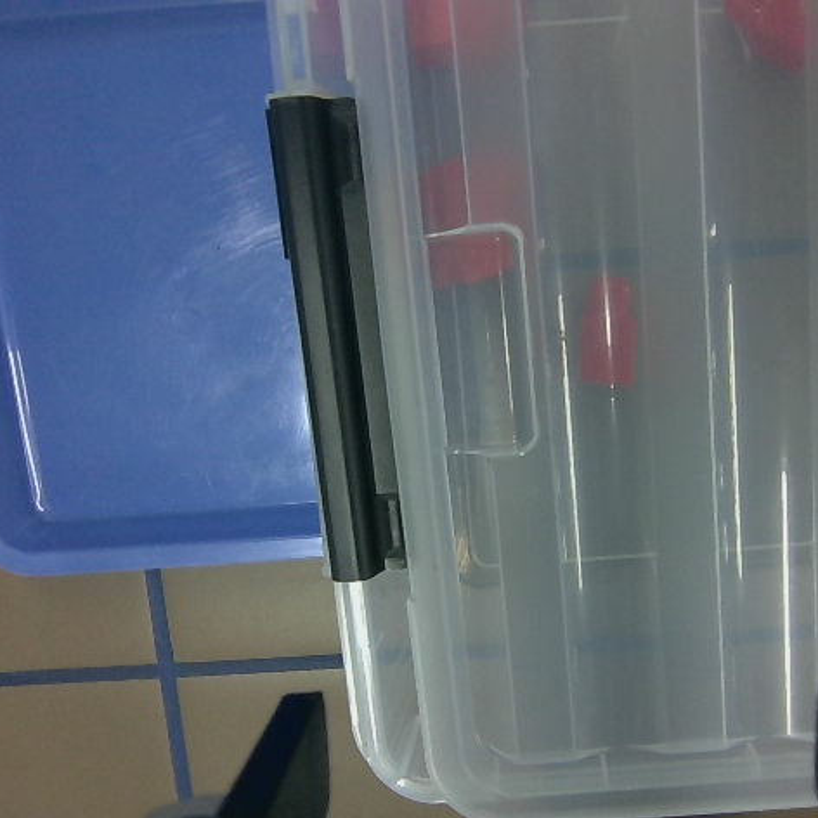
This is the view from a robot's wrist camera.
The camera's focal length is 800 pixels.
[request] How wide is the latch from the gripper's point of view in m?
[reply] 0.028
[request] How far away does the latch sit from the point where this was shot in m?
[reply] 0.286
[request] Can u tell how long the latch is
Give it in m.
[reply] 0.174
